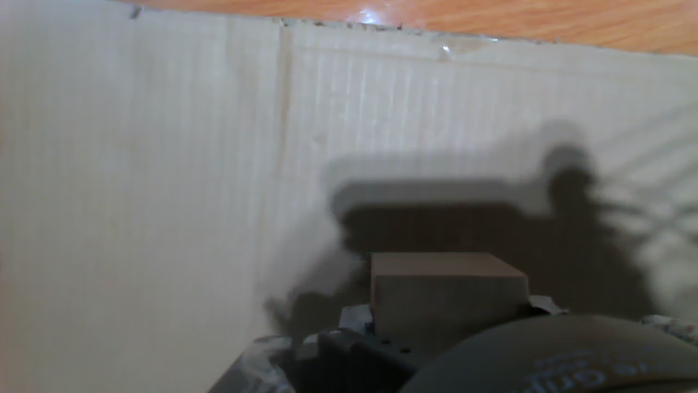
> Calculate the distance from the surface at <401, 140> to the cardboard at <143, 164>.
14.2 centimetres
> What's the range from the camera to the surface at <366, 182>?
27.2 centimetres
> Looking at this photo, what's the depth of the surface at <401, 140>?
27.0 centimetres
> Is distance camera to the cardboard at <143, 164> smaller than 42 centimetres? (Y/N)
Y
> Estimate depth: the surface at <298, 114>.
26.8 centimetres
